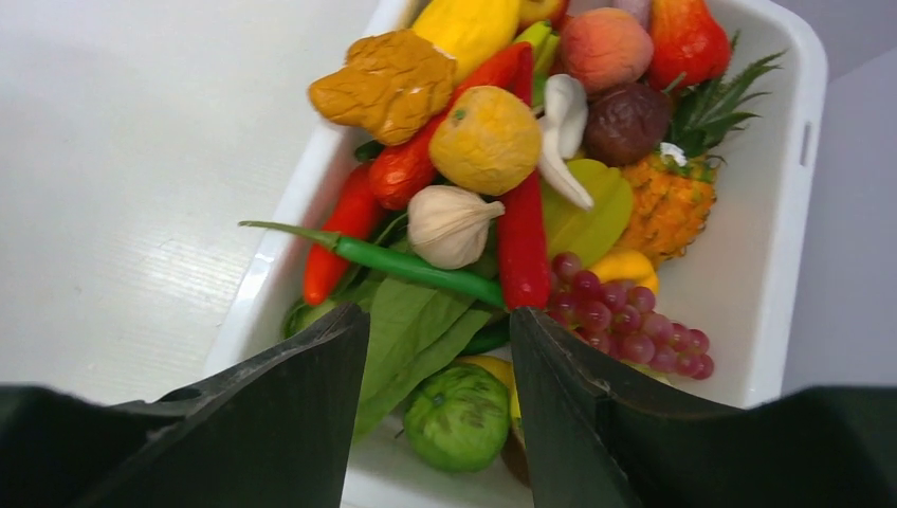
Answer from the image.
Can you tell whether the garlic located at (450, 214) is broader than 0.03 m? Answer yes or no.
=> yes
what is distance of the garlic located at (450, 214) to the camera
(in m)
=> The depth is 0.24 m.
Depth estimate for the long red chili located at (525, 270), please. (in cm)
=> About 26 cm from the camera.
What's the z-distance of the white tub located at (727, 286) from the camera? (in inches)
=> The white tub located at (727, 286) sits about 13 in away.
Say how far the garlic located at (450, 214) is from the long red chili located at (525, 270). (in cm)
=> That's roughly 6 cm.
